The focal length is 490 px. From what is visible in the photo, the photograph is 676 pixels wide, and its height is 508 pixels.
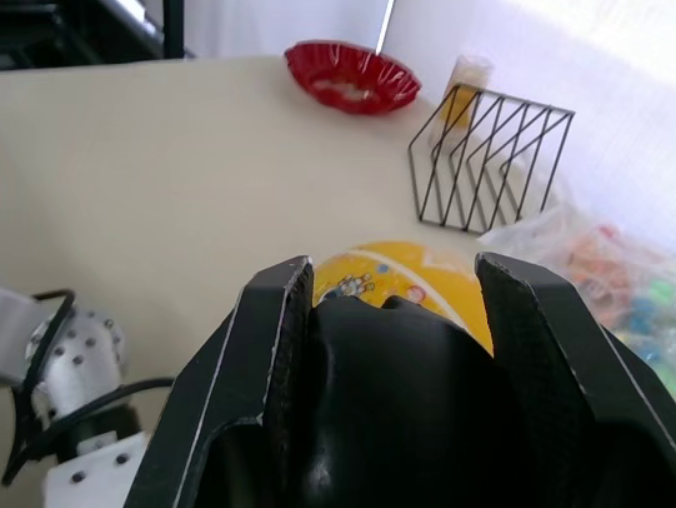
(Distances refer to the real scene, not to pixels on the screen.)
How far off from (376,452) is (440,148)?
0.72m

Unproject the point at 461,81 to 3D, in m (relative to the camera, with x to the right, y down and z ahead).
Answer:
(0.180, -0.250, 0.706)

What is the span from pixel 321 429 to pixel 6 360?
0.30 metres

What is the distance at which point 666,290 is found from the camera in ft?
1.84

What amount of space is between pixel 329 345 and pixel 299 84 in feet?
2.61

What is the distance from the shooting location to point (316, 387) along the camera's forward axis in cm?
7.3

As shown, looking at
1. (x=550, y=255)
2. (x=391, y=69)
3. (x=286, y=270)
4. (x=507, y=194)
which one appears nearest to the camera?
(x=286, y=270)

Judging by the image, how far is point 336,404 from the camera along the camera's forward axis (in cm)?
7.0

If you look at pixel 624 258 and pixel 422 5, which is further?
pixel 422 5

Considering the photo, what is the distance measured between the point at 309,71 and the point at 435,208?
0.38 m

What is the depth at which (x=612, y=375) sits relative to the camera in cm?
6.0

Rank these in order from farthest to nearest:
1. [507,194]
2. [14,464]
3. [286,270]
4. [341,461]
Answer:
[507,194] > [14,464] > [286,270] > [341,461]

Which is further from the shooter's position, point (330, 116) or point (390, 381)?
point (330, 116)

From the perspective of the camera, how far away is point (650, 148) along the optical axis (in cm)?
69.8

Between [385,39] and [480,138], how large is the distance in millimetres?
386

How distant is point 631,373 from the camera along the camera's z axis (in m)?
0.06

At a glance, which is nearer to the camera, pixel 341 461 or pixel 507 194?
pixel 341 461

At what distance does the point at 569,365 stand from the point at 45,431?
0.31 m

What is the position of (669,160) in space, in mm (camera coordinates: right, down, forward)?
(473, -133, 683)

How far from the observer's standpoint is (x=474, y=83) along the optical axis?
27.53 inches

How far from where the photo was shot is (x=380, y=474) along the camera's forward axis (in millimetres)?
65

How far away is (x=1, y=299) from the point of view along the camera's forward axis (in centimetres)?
30.3

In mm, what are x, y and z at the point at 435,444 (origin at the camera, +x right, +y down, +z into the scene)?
(13, 26, 68)
